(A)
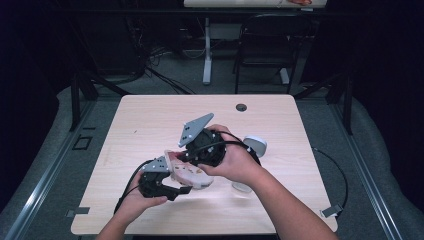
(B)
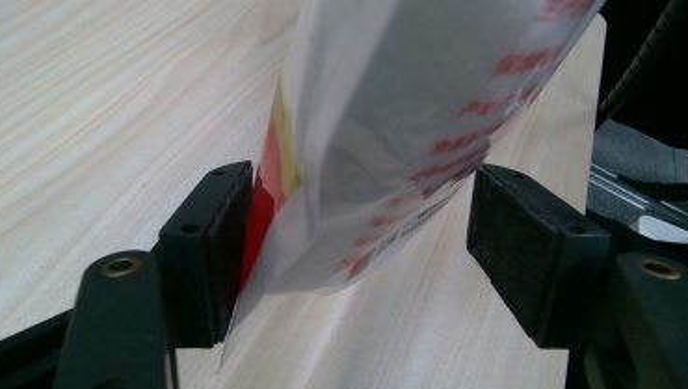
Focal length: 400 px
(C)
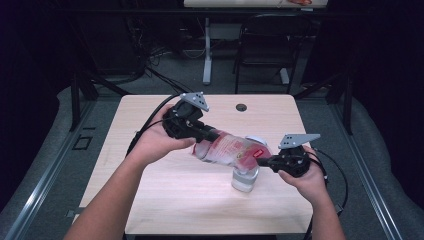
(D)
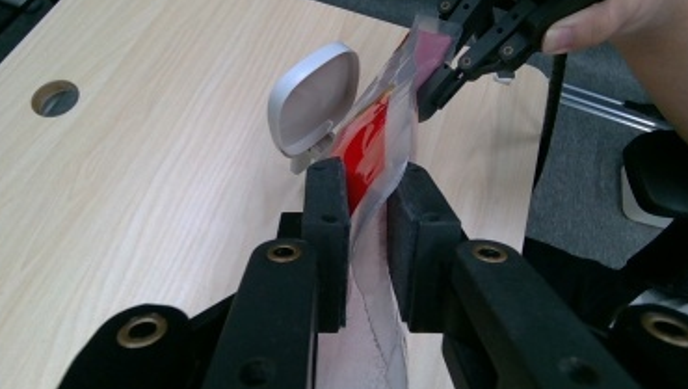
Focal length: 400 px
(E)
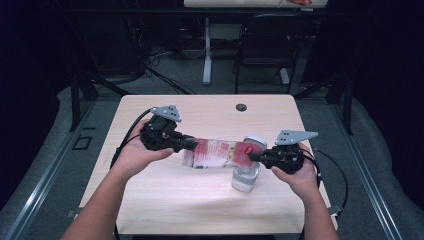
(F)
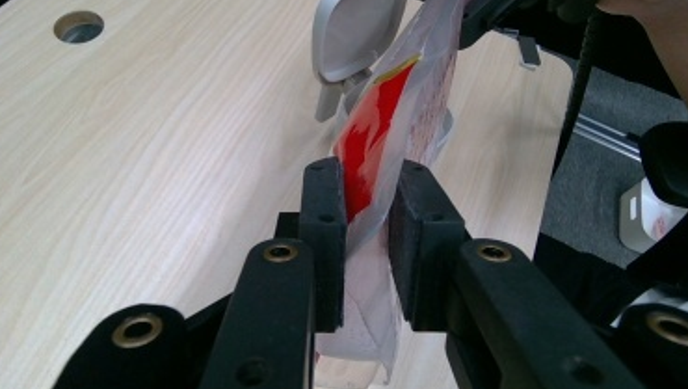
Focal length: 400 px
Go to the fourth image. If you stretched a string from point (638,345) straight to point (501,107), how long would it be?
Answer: They're about 443 millimetres apart.
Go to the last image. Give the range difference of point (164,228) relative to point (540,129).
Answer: Close to -108 millimetres.
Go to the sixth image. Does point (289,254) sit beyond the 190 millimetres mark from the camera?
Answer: No.
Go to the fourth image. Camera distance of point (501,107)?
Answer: Point (501,107) sits about 462 millimetres away.
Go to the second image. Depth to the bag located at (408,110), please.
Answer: I'd say 65 millimetres.
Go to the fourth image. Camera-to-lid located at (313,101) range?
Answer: Around 271 millimetres.
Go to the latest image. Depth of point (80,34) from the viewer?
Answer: The camera is 420 millimetres from point (80,34).
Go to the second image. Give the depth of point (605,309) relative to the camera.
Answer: Looks like 76 millimetres.
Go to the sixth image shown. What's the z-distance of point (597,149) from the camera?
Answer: Point (597,149) sits about 1232 millimetres away.
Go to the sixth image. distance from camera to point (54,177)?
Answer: About 338 millimetres.
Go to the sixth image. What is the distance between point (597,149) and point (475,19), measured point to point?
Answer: I get 1232 millimetres.
